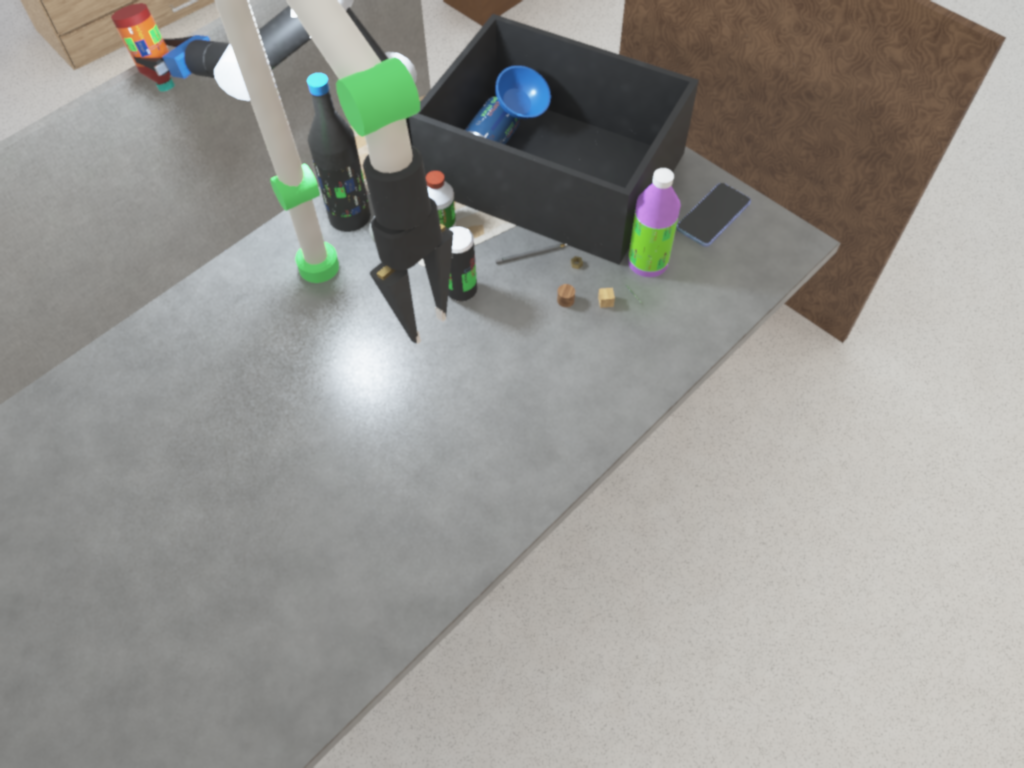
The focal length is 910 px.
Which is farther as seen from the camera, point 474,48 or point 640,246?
point 474,48

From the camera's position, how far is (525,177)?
1507 millimetres

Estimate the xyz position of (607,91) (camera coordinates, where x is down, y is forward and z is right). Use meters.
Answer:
(-0.533, 1.664, 0.174)

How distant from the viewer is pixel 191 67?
152.6 cm

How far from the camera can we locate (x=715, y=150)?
2.166m

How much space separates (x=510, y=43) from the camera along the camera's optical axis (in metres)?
1.684

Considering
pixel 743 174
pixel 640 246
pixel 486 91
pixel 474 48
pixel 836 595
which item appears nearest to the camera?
pixel 640 246

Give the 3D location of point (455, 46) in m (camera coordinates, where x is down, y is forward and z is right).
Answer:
(-1.066, 2.884, -0.179)

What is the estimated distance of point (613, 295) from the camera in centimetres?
150.9

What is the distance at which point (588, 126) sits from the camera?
5.726 ft

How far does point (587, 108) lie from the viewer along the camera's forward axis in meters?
1.719

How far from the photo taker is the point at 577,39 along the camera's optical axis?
2.895 meters

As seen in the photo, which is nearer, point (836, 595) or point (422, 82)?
point (836, 595)

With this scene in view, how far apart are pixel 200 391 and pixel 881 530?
4.779ft

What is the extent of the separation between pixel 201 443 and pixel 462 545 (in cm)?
43.7

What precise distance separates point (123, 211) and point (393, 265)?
3.606 ft

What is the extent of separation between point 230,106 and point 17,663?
1.130m
